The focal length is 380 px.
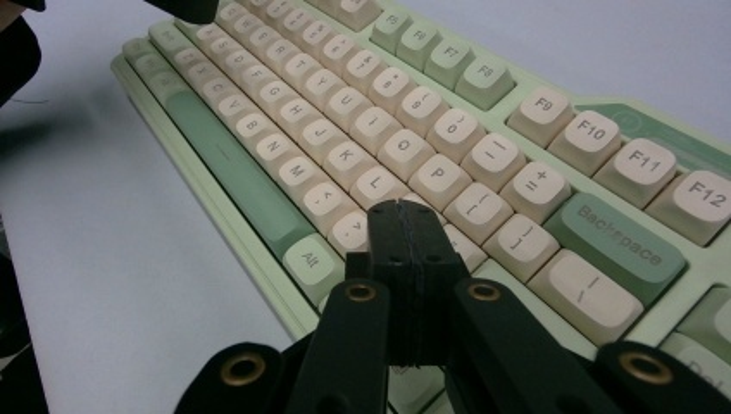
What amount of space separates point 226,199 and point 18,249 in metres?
0.13

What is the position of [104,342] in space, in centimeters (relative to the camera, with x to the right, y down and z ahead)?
(-11.3, 5.9, 16.1)

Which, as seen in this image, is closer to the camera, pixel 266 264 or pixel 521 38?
pixel 266 264

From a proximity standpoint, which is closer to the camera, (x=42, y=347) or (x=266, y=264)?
(x=266, y=264)

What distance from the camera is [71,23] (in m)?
0.32

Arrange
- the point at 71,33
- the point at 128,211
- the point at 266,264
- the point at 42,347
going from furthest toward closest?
the point at 71,33
the point at 128,211
the point at 42,347
the point at 266,264

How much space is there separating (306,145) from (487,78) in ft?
0.26

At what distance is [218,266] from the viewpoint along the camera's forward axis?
0.17 metres

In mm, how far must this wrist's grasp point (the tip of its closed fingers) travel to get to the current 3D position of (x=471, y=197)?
36

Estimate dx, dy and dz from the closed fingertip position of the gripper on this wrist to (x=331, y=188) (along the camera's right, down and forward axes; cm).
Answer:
(-2.2, -1.3, 3.5)

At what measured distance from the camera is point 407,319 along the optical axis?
0.07m

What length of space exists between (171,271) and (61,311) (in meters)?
0.05

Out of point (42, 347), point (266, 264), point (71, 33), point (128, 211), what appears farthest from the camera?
point (71, 33)

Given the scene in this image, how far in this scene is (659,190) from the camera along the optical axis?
0.12 metres

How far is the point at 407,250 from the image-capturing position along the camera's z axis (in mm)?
75

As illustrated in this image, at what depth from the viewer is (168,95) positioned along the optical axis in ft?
0.65

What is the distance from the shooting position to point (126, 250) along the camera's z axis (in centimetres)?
18.4

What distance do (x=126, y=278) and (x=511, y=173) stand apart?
0.18m

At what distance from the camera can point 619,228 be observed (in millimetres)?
114

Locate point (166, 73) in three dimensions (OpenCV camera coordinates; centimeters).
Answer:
(-11.1, -7.4, 20.8)

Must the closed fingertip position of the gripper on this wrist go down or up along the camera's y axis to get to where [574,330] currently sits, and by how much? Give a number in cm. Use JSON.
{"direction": "down", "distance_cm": 2.9}

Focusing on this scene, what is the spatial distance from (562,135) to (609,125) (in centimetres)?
1.5

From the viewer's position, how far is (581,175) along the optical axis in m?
0.13

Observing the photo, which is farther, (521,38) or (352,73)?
(521,38)

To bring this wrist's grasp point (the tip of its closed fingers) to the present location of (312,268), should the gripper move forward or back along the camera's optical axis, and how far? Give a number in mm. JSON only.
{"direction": "forward", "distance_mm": 20}

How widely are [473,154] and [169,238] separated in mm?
148

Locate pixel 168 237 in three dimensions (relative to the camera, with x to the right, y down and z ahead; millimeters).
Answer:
(-97, 15, 184)
